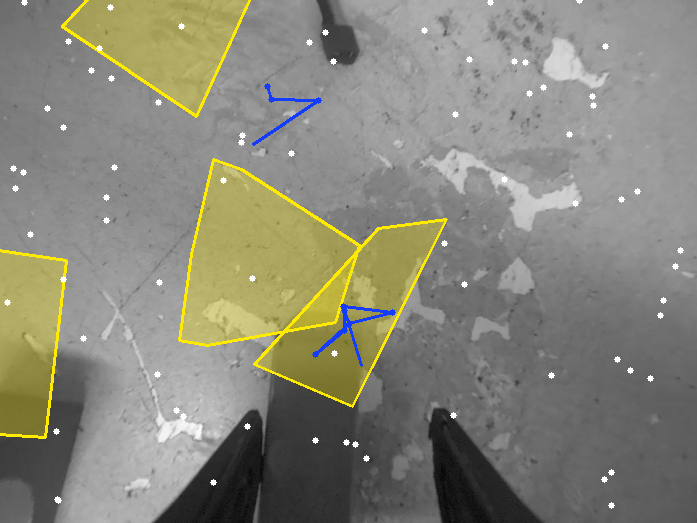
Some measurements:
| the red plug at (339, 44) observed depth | 118 millimeters |
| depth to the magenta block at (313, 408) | 92 millimeters |
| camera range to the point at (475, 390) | 114 millimeters |
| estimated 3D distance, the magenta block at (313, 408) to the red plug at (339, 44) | 128 millimeters |
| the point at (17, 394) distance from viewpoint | 99 millimeters |
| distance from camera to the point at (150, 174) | 112 millimeters |
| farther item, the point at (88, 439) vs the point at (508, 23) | the point at (508, 23) |
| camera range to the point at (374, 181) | 120 millimeters |
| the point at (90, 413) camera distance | 101 millimeters |
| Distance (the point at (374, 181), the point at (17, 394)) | 145 millimeters |
